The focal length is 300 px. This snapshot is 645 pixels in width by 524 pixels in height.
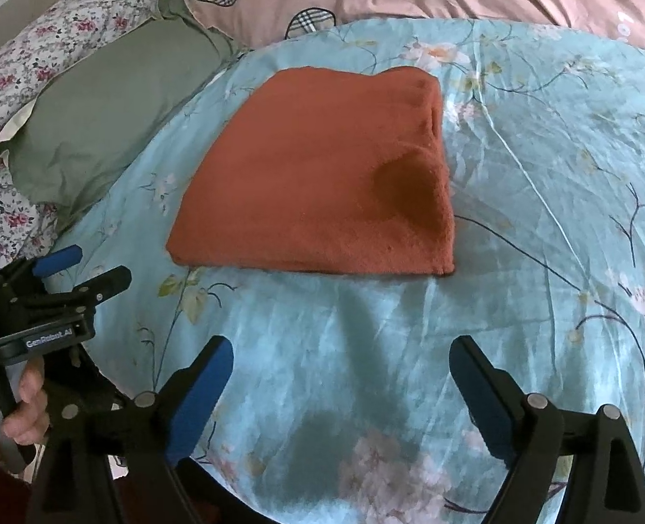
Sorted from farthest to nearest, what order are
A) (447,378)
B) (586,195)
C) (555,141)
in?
(555,141) > (586,195) > (447,378)

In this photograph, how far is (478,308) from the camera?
0.145m

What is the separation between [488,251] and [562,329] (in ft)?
0.228

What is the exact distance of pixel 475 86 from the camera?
0.974 ft

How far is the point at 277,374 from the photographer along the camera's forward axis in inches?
6.89

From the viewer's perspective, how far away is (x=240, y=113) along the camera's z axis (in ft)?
1.012

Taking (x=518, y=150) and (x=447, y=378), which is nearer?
(x=447, y=378)

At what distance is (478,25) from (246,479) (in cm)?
66.7

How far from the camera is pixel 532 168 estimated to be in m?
0.190

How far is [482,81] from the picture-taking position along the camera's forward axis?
296mm

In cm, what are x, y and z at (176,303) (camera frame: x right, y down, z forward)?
(-12.4, 3.5, 23.1)

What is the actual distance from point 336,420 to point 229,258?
14.0cm

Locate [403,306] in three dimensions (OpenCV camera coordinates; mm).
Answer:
(46, 25, 165)

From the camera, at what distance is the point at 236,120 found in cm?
30.2

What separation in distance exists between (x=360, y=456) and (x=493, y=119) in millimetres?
326

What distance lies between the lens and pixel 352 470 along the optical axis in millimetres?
121

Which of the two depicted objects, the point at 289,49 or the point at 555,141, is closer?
the point at 555,141
